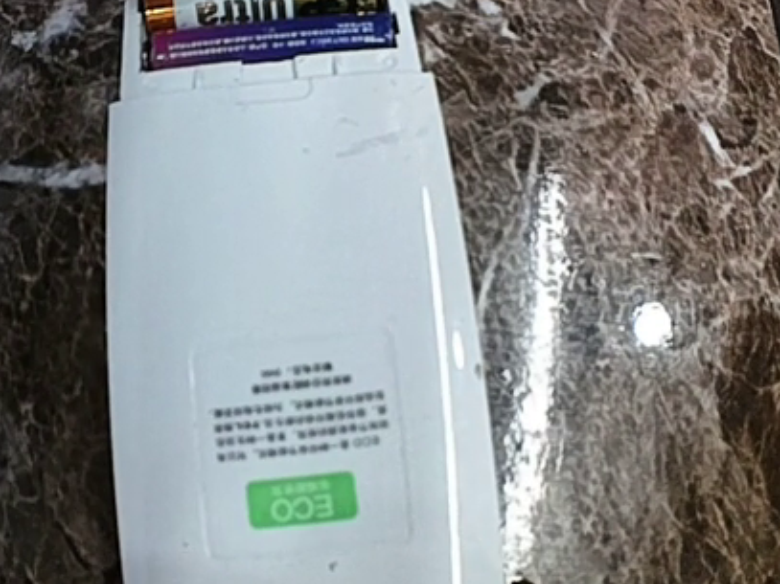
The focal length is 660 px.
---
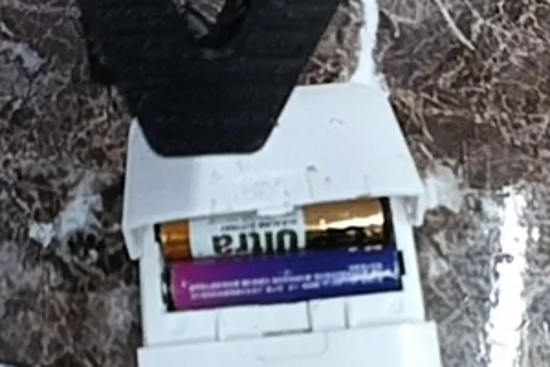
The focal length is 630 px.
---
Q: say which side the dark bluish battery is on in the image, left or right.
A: right
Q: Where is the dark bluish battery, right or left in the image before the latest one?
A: left
